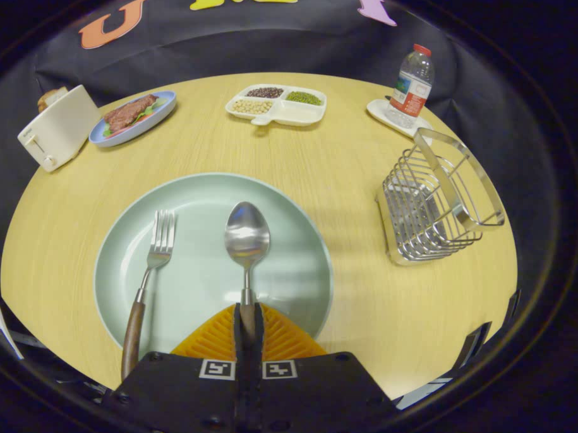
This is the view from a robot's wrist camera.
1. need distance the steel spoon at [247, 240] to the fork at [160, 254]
0.077 m
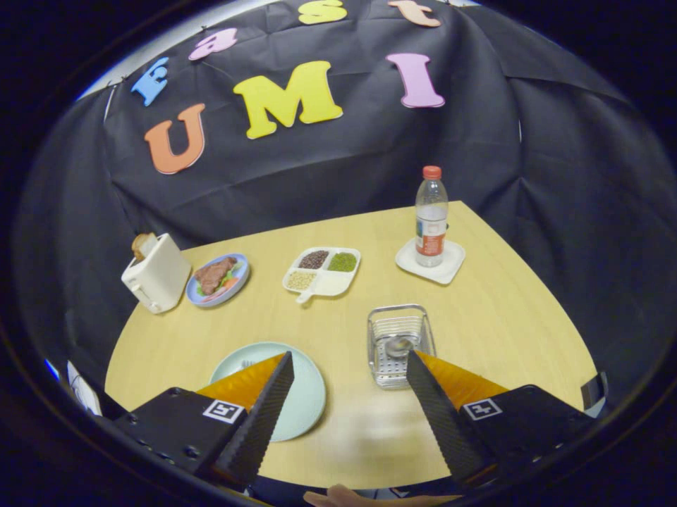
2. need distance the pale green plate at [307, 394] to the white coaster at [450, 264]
0.366 m
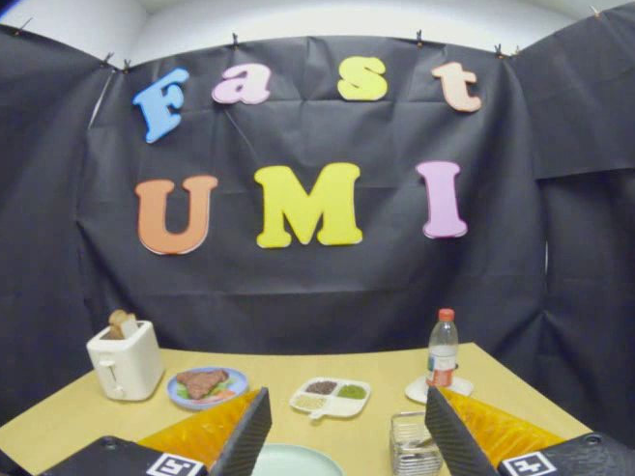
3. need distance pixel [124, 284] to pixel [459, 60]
1.702 m
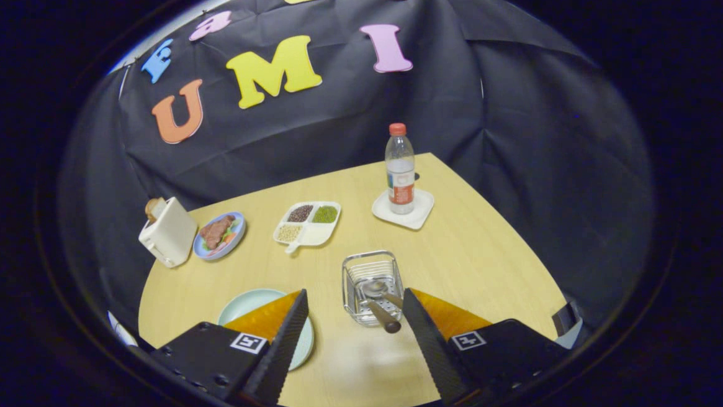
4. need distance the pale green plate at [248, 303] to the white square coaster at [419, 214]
0.405 m
